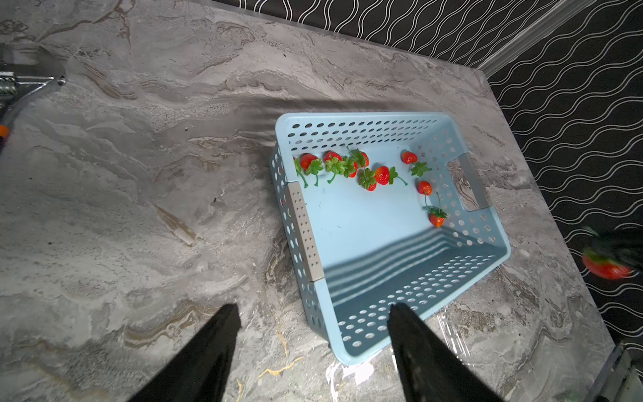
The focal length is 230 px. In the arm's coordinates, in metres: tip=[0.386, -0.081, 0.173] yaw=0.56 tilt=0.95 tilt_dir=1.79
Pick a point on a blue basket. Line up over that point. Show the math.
Blue basket: at (369, 252)
Going straight down, the gripper lands at: (250, 304)
Error right in the picture ~ 0.154 m
Error up in the picture ~ 0.058 m
Picture right, in the arm's axes = (cos(yaw), sin(yaw)) = (cos(0.56), sin(0.56)) = (0.847, 0.531)
Picture up, in the arm's axes = (-sin(yaw), cos(yaw)) = (-0.531, 0.847)
Move = error right * picture right + error up * picture up = 0.154 * (0.847, 0.531) + 0.058 * (-0.531, 0.847) = (0.100, 0.131) m
Goal = tip + move = (0.386, -0.081) + (0.100, 0.131) = (0.486, 0.050) m
Length of the move = sqrt(0.100**2 + 0.131**2) = 0.165 m
Already lined up (within 0.02 m)? 0.165 >= 0.02, so no
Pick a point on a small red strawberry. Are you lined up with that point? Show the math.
Small red strawberry: at (425, 189)
Going straight down, the gripper lands at: (250, 304)
Error right in the picture ~ 0.273 m
Error up in the picture ~ 0.162 m
Picture right, in the arm's axes = (cos(yaw), sin(yaw)) = (cos(0.56), sin(0.56)) = (0.847, 0.531)
Picture up, in the arm's axes = (-sin(yaw), cos(yaw)) = (-0.531, 0.847)
Move = error right * picture right + error up * picture up = 0.273 * (0.847, 0.531) + 0.162 * (-0.531, 0.847) = (0.145, 0.282) m
Goal = tip + move = (0.386, -0.081) + (0.145, 0.282) = (0.531, 0.201) m
Length of the move = sqrt(0.145**2 + 0.282**2) = 0.317 m
Lined up (within 0.02 m)? 0.317 >= 0.02, so no
